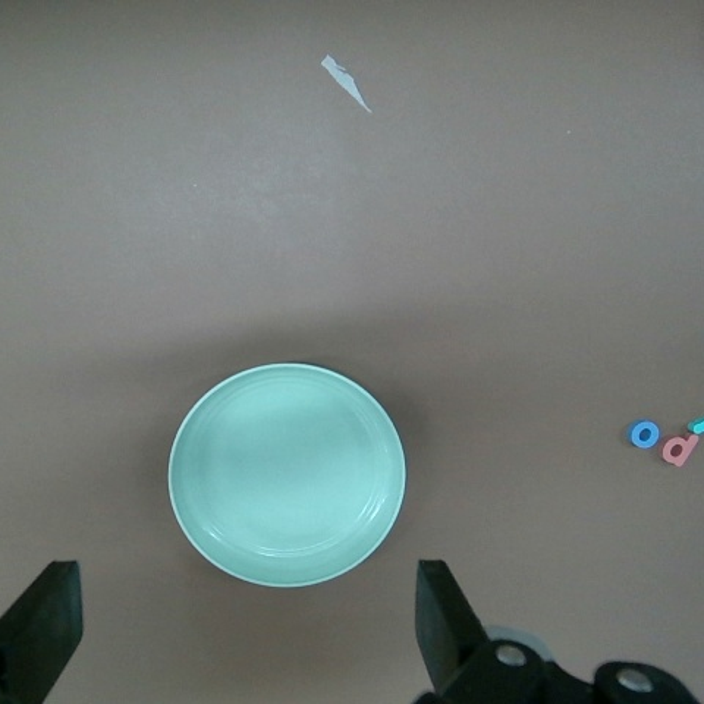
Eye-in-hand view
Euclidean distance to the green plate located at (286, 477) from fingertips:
33.7 centimetres
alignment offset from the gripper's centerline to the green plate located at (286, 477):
1.0 centimetres to the right, then 7.1 centimetres down
